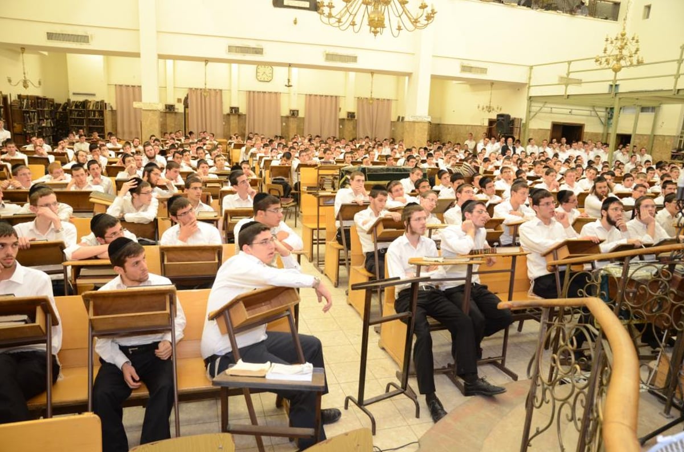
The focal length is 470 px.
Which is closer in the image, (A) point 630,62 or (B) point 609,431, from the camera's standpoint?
(B) point 609,431

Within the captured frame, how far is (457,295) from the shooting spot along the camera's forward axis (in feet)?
12.2

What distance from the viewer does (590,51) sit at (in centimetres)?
1731

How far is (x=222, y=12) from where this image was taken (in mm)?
13735

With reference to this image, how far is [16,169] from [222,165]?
11.5ft

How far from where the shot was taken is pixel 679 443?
1164 mm

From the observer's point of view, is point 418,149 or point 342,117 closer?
point 418,149

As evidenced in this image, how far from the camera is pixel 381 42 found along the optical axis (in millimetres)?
14992

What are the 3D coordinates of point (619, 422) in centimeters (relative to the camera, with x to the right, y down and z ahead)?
(70, 50, 118)

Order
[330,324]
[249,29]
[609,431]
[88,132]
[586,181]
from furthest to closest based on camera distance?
[88,132]
[249,29]
[586,181]
[330,324]
[609,431]

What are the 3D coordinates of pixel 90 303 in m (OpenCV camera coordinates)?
(-1.25, 0.39, 2.31)

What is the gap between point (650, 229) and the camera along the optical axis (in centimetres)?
491

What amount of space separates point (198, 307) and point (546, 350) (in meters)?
3.03

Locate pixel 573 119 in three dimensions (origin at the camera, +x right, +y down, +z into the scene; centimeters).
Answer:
(872, -401, 1755)

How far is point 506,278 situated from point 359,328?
57.8 inches

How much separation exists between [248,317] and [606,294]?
112 inches

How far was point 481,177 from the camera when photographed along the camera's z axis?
24.3ft

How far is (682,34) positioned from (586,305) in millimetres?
18138

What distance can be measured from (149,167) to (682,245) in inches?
229

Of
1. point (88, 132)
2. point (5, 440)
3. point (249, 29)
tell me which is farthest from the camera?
point (88, 132)

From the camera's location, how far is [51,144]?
17079 millimetres

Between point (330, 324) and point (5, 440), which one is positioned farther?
point (330, 324)

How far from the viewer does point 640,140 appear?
16187 mm
